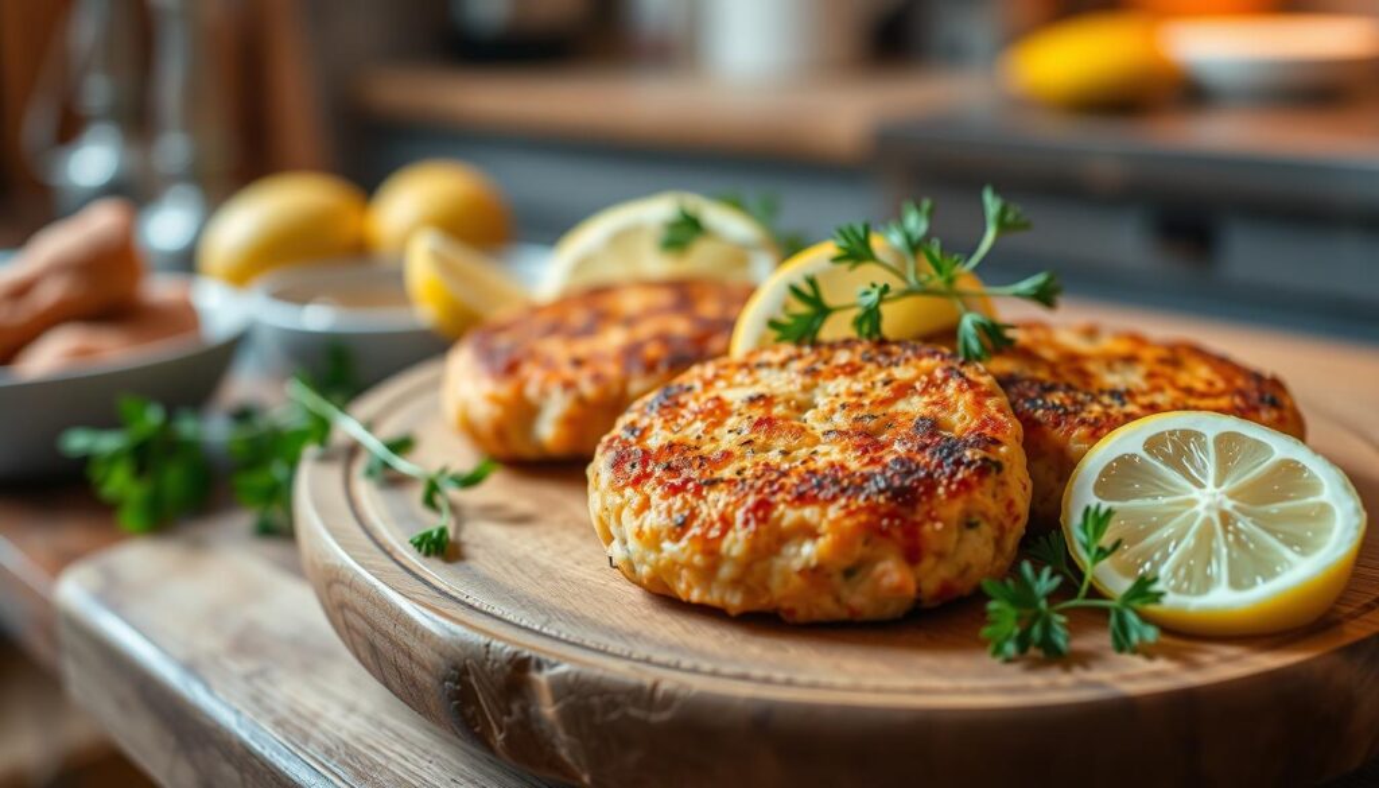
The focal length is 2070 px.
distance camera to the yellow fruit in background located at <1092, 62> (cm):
91
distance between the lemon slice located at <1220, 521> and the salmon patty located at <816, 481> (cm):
8
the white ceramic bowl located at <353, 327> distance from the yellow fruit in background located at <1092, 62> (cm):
43
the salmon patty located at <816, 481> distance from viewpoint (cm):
41
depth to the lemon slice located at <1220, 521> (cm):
40
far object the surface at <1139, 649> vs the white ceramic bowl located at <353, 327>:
white ceramic bowl located at <353, 327>
